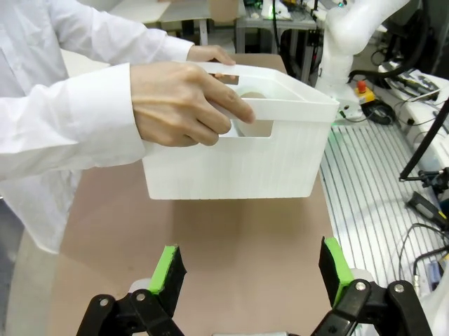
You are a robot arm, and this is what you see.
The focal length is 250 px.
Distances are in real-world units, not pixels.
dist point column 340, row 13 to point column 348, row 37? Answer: ~77 mm.
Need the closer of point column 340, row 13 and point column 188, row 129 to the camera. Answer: Point column 188, row 129.
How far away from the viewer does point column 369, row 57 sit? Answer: ~2959 mm.
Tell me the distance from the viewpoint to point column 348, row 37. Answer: ~615 mm.
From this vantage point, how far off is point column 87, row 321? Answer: ~73 mm.
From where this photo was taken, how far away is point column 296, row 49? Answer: ~2093 mm.
